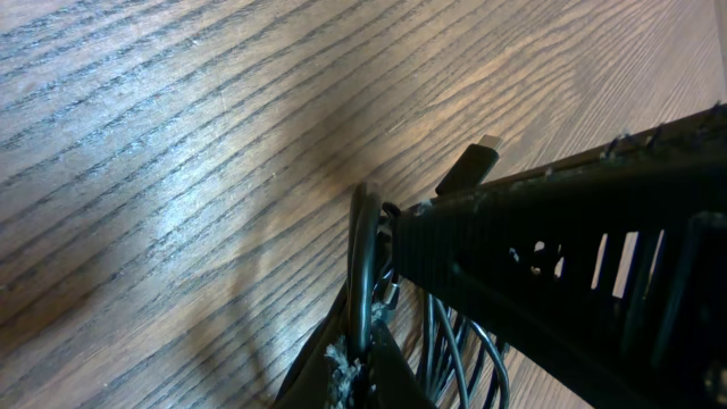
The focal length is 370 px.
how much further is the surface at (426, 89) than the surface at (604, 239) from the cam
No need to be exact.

13 centimetres.

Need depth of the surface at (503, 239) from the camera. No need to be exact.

7 centimetres.

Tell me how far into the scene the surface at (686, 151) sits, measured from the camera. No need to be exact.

6 centimetres.

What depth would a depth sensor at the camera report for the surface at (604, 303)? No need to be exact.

7 centimetres.

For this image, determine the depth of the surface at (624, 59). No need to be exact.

36 centimetres.

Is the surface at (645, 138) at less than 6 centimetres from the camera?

No.

